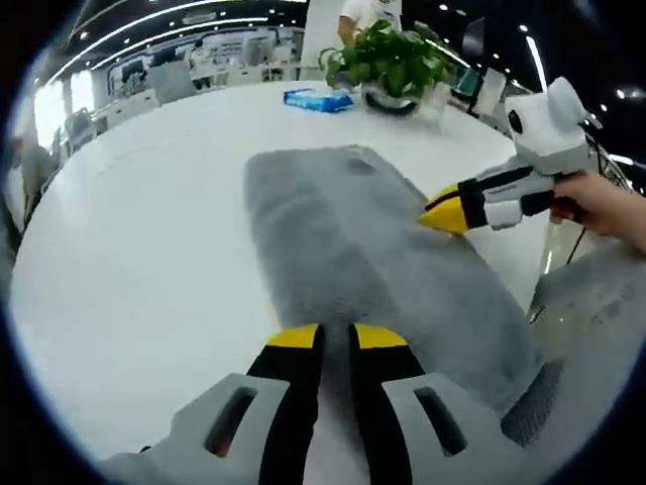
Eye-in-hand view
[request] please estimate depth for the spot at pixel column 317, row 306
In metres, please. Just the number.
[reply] 0.129
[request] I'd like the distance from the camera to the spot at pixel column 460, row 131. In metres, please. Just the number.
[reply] 0.584
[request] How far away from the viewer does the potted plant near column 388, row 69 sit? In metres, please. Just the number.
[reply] 0.391
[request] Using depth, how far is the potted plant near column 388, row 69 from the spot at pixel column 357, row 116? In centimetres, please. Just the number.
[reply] 15.4
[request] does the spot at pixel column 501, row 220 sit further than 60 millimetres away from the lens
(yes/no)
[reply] Yes.
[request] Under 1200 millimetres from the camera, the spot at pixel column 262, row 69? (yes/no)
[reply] No.
